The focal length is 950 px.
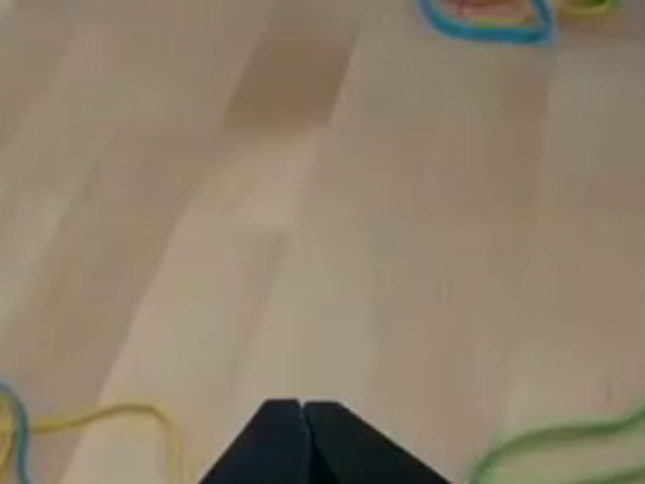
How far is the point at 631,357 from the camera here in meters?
0.357

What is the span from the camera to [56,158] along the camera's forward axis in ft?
1.381

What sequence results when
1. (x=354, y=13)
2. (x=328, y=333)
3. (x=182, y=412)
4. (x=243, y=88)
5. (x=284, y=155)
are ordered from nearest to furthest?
1. (x=182, y=412)
2. (x=328, y=333)
3. (x=284, y=155)
4. (x=243, y=88)
5. (x=354, y=13)

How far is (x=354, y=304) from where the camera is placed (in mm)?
370

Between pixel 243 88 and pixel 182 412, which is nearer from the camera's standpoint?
pixel 182 412

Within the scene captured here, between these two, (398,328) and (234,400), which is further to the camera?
(398,328)

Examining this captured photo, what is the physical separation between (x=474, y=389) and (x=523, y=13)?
22.8cm

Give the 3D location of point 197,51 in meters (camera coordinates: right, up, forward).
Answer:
(-0.064, 0.095, 0.473)

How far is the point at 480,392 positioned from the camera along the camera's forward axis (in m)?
0.345

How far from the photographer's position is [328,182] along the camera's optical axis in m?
0.414

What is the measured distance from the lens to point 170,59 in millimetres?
469

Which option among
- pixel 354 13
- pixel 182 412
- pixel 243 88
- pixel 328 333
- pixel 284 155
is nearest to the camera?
pixel 182 412

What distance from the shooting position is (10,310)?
1.189 ft

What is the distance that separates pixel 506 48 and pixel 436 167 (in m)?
0.092

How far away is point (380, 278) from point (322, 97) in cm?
11.2

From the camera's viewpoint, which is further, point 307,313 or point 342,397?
point 307,313

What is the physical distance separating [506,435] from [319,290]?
0.089 metres

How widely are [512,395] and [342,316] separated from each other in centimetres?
6.8

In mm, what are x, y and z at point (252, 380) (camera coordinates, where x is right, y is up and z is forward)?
(-26, -51, 345)

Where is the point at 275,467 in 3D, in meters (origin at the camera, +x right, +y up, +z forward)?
(-0.004, -0.020, 0.085)

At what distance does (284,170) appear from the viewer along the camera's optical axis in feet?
1.370

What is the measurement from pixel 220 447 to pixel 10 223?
0.472 ft

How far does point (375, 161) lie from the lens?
0.423m
